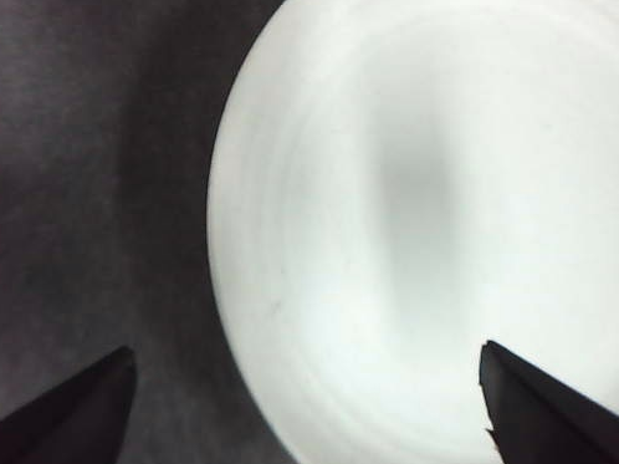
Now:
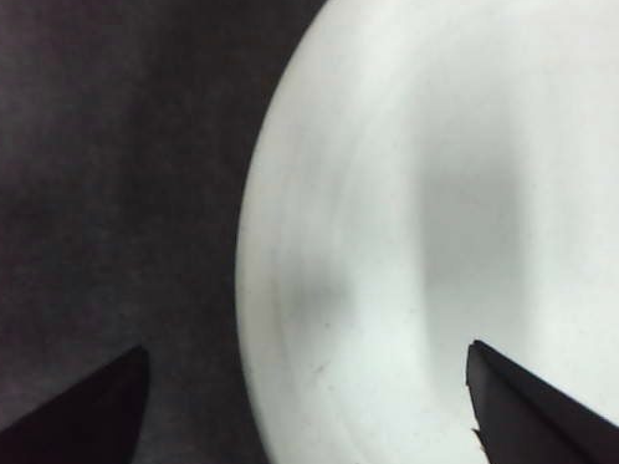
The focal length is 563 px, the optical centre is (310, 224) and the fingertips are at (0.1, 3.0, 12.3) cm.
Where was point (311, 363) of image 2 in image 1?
[269, 300]
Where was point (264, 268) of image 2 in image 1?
[229, 222]
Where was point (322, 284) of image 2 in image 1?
[278, 237]
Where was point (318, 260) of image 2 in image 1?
[274, 219]
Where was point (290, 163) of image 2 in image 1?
[248, 140]
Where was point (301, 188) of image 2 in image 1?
[258, 161]
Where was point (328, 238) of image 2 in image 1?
[281, 201]
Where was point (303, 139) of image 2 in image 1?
[259, 122]
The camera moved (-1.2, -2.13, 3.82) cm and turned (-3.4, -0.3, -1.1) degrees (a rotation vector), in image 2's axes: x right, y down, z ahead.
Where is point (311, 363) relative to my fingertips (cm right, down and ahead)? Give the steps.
In image 1: (269, 300)
Lens distortion: small
With the camera's turn undone = (269, 300) rotated by (3.4, 0.3, 1.1) degrees = (271, 265)
Disparity in y = 265 - 363 = -98 px
Pixels from centre = 265 - 224 = 41 px
Depth = (focal length * move down - pixels from centre * move ahead) / disparity = (563 * (-2.13) - 41 * 3.82) / (-98) = (-1199.19 - 156.62) / (-98) = -1355.81 / (-98) = 13.8 cm
Right of the camera = (x - centre x) * depth / focal length = (311 - 310) * 13.8 / 563 = 0.0 cm
Down from the camera = (y - centre y) * depth / focal length = (363 - 224) * 13.8 / 563 = 3.4 cm
Offset = (right, down, depth) - fingertips = (0.0, 3.4, 13.8) - (0.1, 3.0, 12.3) = (-0.1, 0.4, 1.5) cm
Would the fingertips close on that exact spot? maybe
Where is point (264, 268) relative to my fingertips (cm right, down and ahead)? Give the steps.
In image 1: (229, 222)
Lens distortion: small
With the camera's turn undone = (229, 222) rotated by (3.4, 0.3, 1.1) degrees = (232, 187)
Disparity in y = 187 - 268 = -81 px
Pixels from centre = 187 - 224 = -37 px
Depth = (focal length * move down - pixels from centre * move ahead) / disparity = (563 * (-2.13) - (-37) * 3.82) / (-81) = (-1199.19 - (-141.34)) / (-81) = -1057.85 / (-81) = 13.1 cm
Right of the camera = (x - centre x) * depth / focal length = (264 - 310) * 13.1 / 563 = -1.1 cm
Down from the camera = (y - centre y) * depth / focal length = (268 - 224) * 13.1 / 563 = 1.0 cm
Offset = (right, down, depth) - fingertips = (-1.1, 1.0, 13.1) - (0.1, 3.0, 12.3) = (-1.2, -2.0, 0.8) cm
Would the fingertips close on that exact spot? maybe
